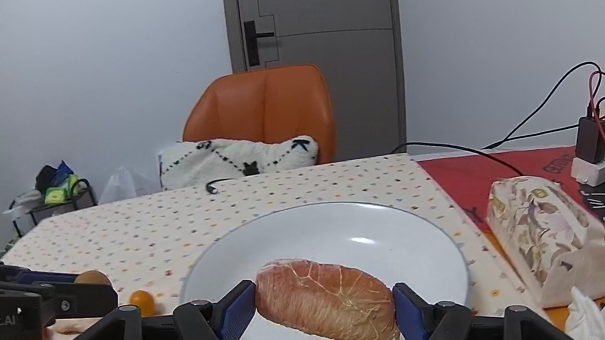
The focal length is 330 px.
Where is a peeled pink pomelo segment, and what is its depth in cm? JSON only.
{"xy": [329, 308], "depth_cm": 12.3}
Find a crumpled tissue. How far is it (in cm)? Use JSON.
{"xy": [597, 321], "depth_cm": 14.6}
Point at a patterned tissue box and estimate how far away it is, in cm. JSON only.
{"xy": [550, 239], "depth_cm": 20.3}
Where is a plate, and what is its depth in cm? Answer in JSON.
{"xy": [360, 226], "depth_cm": 30.7}
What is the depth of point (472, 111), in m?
1.115
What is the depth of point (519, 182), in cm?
27.0
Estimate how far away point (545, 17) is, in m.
0.611
